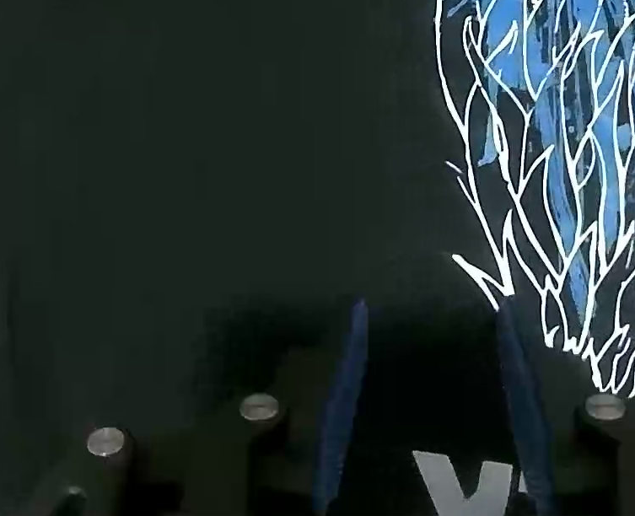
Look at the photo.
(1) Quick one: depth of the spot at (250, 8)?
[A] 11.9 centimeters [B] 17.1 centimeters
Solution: [B] 17.1 centimeters
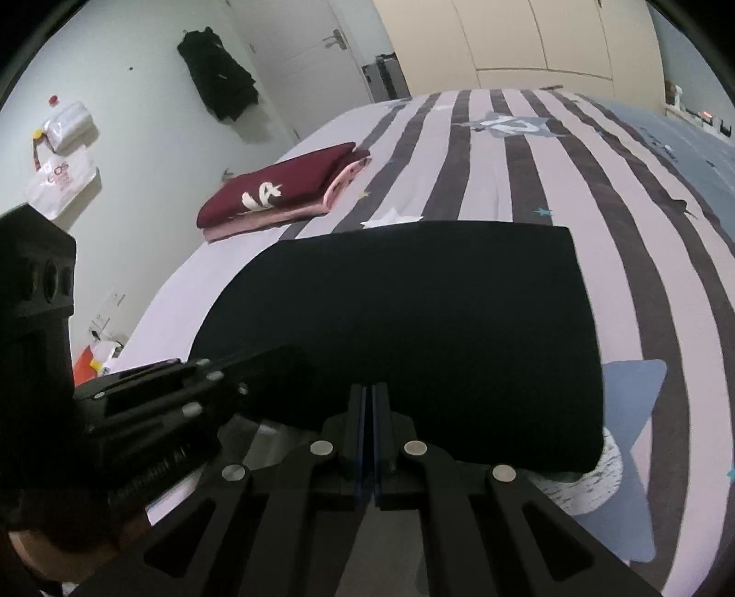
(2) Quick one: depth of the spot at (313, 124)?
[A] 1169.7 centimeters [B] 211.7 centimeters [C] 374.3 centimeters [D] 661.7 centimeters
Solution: [B] 211.7 centimeters
